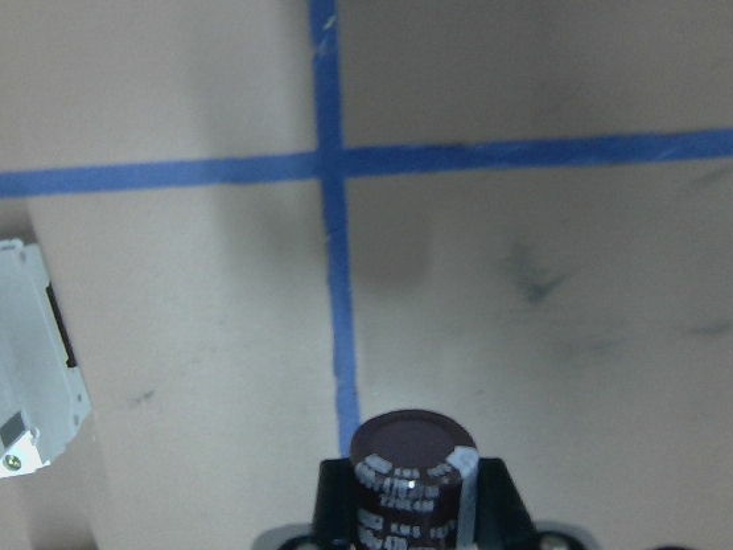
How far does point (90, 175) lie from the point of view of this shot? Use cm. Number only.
20.9
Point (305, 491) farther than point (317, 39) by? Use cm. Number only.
5.4
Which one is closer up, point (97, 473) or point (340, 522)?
point (340, 522)
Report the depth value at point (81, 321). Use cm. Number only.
22.6
